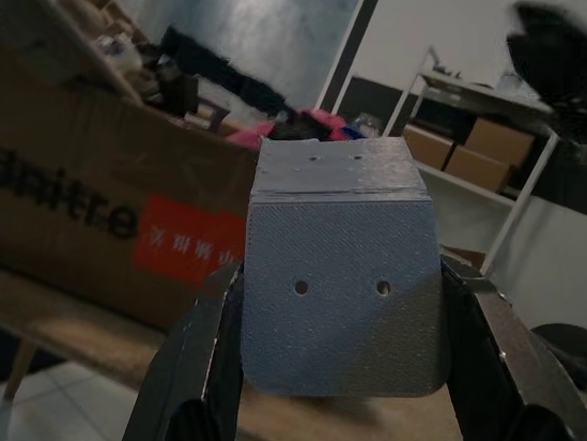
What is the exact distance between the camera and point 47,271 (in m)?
0.40

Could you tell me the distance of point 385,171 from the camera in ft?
0.37

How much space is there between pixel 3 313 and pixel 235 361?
0.36 m

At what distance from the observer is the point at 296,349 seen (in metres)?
0.10

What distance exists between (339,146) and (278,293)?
0.187 feet

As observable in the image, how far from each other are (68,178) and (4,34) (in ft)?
0.39

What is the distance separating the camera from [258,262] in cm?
9.8

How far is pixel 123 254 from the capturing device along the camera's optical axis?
0.39 metres

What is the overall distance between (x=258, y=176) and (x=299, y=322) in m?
0.04

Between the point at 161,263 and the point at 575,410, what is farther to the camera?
the point at 161,263

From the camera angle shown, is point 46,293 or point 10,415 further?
point 10,415

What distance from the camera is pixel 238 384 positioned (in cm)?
8.8

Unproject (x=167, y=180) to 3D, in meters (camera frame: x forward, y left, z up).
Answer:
(0.372, 0.108, 0.034)

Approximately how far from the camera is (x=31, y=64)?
32.6cm

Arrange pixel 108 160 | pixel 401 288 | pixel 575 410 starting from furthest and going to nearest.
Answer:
pixel 108 160, pixel 401 288, pixel 575 410

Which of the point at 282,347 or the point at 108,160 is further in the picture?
the point at 108,160

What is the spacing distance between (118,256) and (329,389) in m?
0.34

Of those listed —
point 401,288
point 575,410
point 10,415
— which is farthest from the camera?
point 10,415

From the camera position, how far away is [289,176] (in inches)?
4.48

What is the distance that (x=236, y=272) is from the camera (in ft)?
0.31

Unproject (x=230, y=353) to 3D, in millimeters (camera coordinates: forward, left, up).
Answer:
(82, 12, -25)

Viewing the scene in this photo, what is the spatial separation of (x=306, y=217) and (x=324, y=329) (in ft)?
0.08

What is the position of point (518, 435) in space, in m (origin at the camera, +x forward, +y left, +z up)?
(0.067, -0.035, -0.033)
